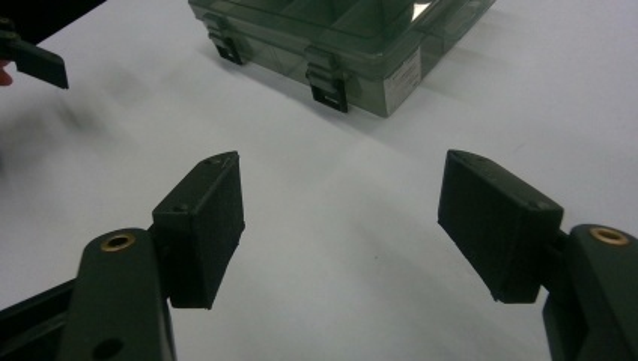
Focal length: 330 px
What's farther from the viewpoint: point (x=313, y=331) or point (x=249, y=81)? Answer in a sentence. Of the pair point (x=313, y=331) and point (x=249, y=81), the one farther out is point (x=249, y=81).
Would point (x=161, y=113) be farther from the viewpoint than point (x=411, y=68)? Yes
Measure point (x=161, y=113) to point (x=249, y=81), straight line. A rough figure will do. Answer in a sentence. Going straight from point (x=161, y=113) to point (x=249, y=81) covers 8 centimetres.
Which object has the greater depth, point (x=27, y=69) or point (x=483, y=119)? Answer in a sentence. Between point (x=27, y=69) and point (x=483, y=119), the more distant from the lens is point (x=27, y=69).
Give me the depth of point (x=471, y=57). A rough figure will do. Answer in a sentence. Along the camera's viewing axis, point (x=471, y=57) is 21 centimetres out.
